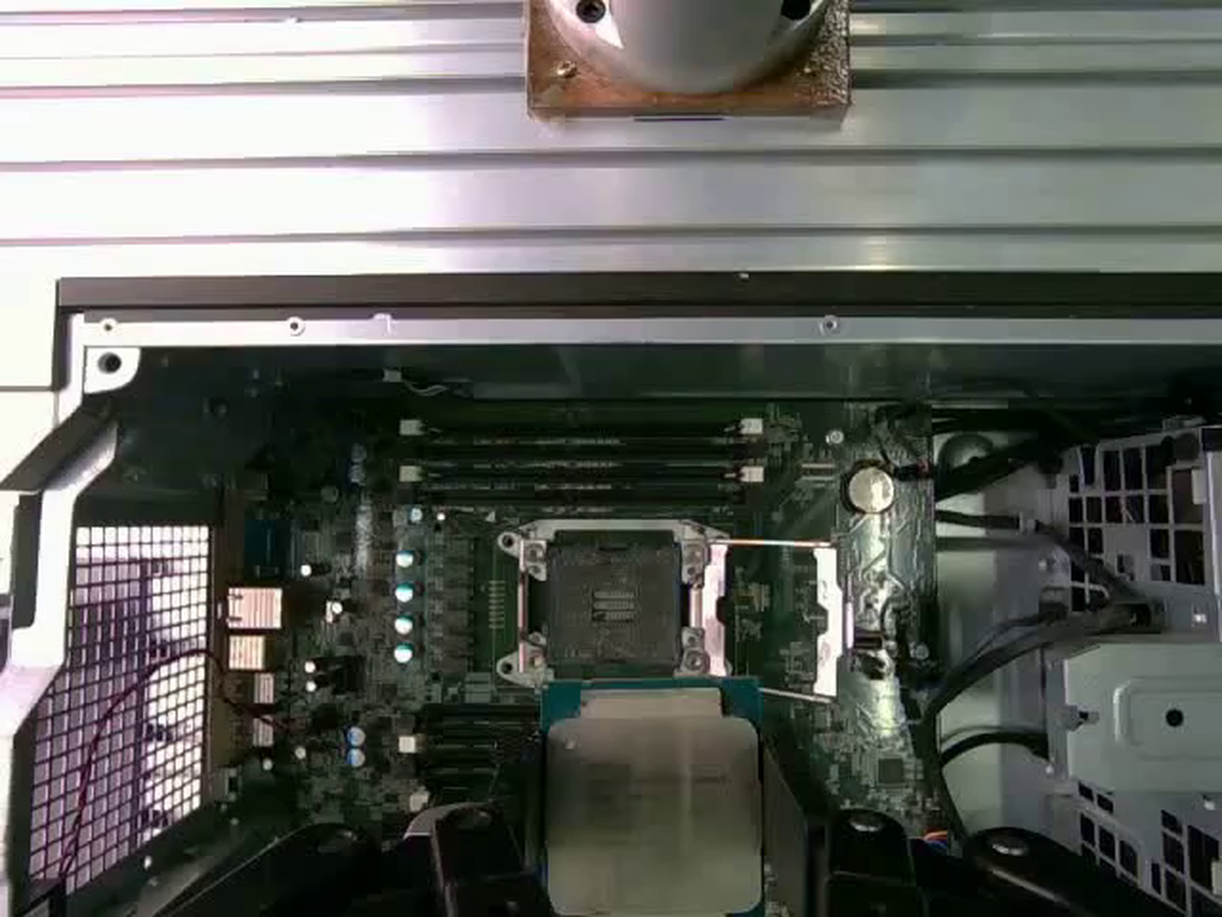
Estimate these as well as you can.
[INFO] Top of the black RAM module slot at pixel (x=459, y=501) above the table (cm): 1.7
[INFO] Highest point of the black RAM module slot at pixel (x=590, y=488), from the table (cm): 1.8
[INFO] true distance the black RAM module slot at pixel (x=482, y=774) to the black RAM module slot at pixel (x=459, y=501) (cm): 11.9
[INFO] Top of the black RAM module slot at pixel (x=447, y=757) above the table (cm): 2.1
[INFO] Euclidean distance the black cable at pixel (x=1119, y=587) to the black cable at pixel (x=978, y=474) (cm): 7.2
